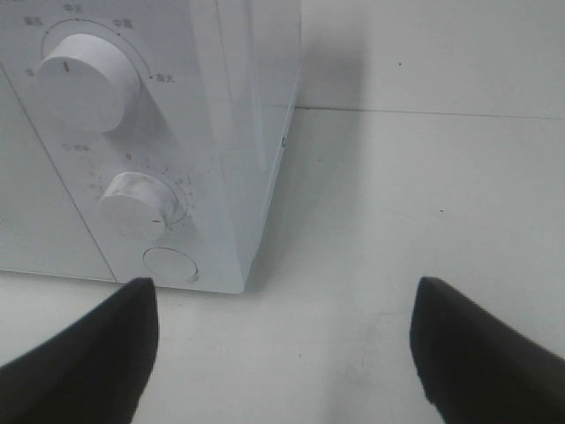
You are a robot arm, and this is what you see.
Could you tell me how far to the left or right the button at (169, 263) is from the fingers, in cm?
7.0 centimeters left.
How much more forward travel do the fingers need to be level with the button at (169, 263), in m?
Something like 0.154 meters.
